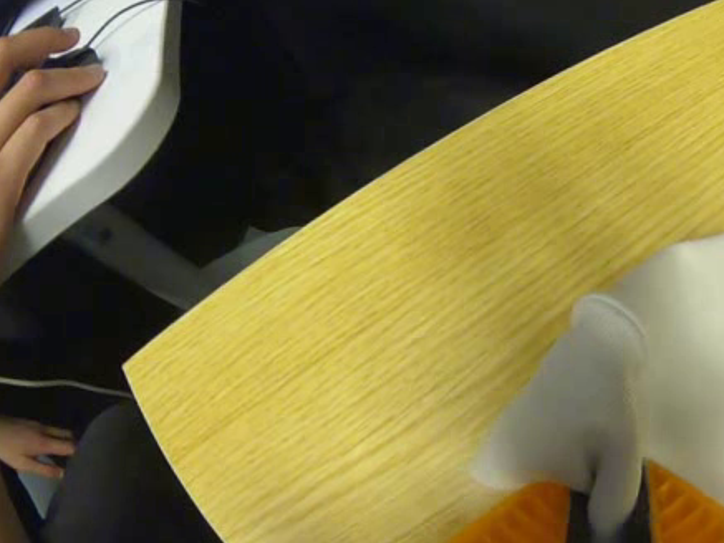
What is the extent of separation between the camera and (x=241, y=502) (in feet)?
0.579

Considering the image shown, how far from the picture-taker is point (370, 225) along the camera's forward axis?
0.641ft

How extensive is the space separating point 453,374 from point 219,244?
0.914 metres

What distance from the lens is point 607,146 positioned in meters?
0.175

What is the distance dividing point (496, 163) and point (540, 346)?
0.260 feet

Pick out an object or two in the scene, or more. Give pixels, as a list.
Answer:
- cuff [582, 411]
- white desk [118, 96]

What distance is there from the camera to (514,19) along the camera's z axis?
23.53 inches

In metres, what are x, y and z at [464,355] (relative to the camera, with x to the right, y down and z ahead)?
(0.032, 0.030, 0.165)

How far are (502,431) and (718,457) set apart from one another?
0.067m

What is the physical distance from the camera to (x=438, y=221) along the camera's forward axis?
186 millimetres

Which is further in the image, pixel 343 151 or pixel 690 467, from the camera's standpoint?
pixel 343 151

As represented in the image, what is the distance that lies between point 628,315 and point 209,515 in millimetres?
175

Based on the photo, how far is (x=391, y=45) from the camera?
2.226 ft

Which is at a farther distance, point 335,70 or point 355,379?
point 335,70

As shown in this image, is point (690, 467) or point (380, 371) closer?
point (690, 467)

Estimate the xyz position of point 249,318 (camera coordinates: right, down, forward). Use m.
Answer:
(-0.044, 0.019, 0.200)

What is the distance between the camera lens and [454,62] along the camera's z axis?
0.688 m

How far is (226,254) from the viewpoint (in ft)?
3.454
